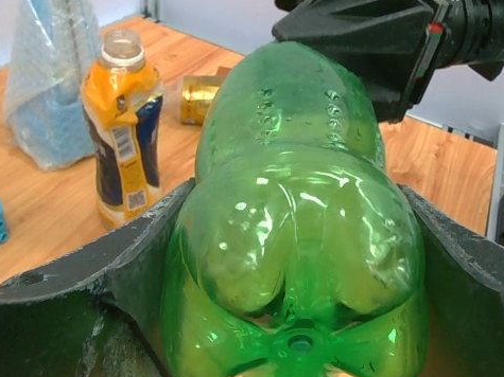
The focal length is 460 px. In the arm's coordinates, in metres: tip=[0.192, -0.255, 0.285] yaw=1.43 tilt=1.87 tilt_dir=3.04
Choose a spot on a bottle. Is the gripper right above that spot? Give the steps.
Bottle: pixel (123, 83)
Going straight down, the gripper lands at: (297, 193)
Offset right in the image ≈ -0.126 m
Offset up in the image ≈ 0.202 m
Image right, in the arm's axes = (cos(yaw), sin(yaw)) = (cos(1.43), sin(1.43)) = (0.140, 0.990)
Image up, in the arm's axes = (-sin(yaw), cos(yaw)) = (-0.990, 0.140)
Move = offset right × image right + offset up × image up = -0.126 × (0.140, 0.990) + 0.202 × (-0.990, 0.140) = (-0.218, -0.096) m
New position = tip + move = (0.192, -0.255) + (-0.218, -0.096) = (-0.026, -0.351) m
Length of the move = √((-0.218)² + (-0.096)²) = 0.238 m
Lined up (within 0.02 m)? 0.238 ≥ 0.02, so no
